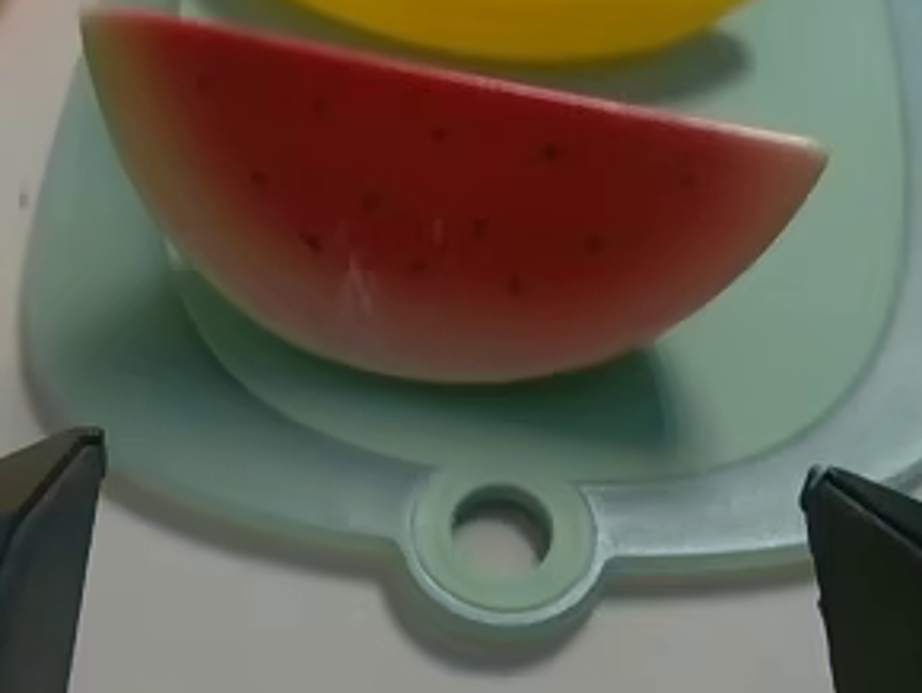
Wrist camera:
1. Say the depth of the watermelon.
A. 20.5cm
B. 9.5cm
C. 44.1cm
A. 20.5cm
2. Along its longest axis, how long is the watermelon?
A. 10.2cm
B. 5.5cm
A. 10.2cm
